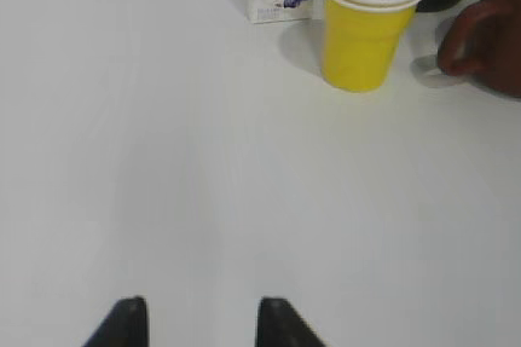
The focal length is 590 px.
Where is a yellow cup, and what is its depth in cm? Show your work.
Location: (368, 17)
Edges: (323, 18), (411, 18)
Span in pixels = 411 - 323 = 88 px
Physical span ≈ 5.8 cm
Depth = focal length × physical span / span in pixels = 590 × 5.8 / 88 = 38.9 cm
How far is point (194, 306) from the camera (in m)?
0.33
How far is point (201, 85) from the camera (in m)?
0.46
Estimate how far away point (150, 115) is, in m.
0.43
